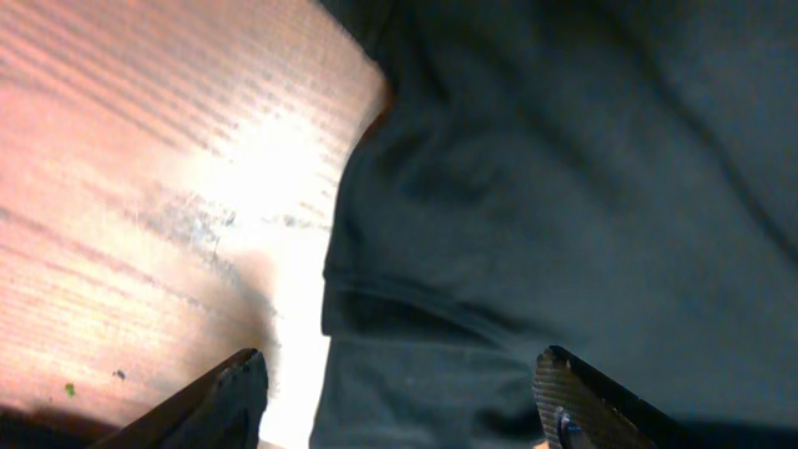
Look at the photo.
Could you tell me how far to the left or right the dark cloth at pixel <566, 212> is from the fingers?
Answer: right by 8.4 cm
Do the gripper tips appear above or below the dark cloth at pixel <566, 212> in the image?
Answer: below
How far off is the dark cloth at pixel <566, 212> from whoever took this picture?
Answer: 20.5 cm
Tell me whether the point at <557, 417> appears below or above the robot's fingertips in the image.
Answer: below
